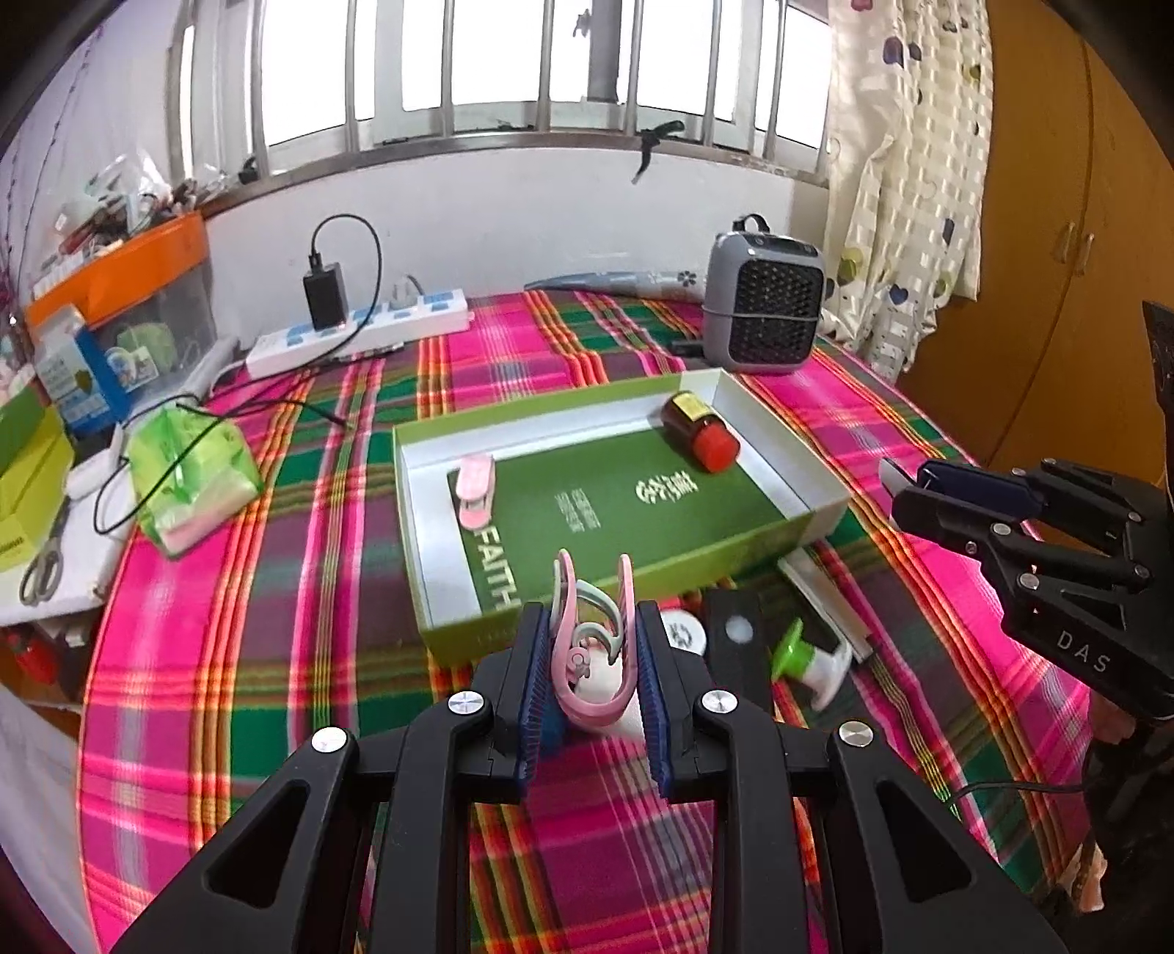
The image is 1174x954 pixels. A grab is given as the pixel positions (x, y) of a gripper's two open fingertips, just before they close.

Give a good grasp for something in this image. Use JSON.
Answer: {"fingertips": [[647, 422], [721, 480]]}

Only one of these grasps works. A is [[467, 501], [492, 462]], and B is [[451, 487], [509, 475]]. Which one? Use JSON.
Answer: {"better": "B", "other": "finger_hits_object"}

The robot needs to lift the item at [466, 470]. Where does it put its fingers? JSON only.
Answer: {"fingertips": [[447, 499], [512, 500]]}

